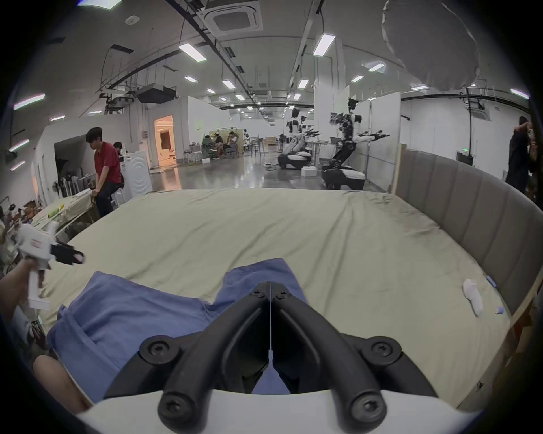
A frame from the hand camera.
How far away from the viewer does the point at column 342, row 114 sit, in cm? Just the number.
201.2
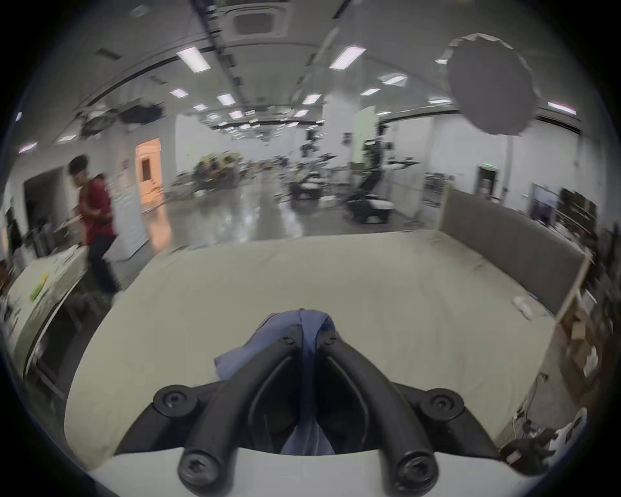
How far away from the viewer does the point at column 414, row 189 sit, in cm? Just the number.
267.5
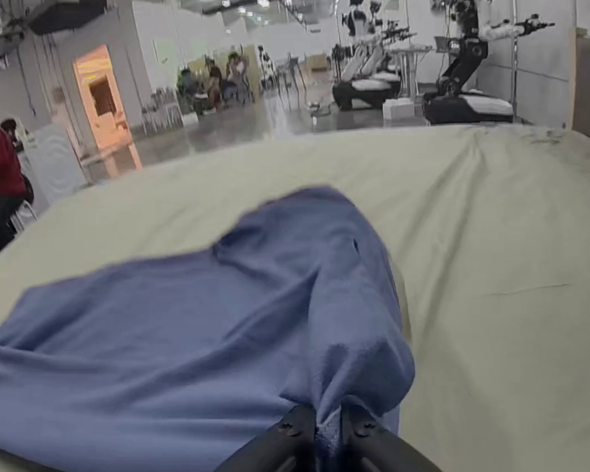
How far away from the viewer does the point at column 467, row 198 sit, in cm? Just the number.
44.6
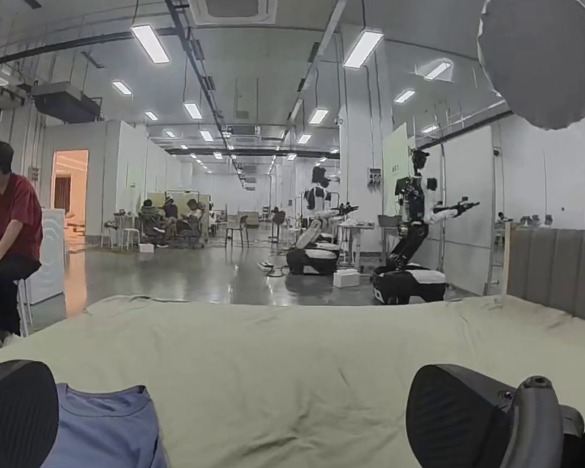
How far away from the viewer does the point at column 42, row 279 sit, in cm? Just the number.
210.7
